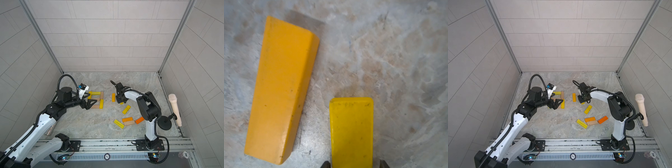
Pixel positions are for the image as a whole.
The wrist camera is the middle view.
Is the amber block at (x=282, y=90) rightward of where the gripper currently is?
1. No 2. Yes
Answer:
1.
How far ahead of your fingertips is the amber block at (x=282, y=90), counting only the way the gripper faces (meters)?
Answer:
0.010 m
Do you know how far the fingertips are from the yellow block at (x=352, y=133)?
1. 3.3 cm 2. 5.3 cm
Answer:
1.
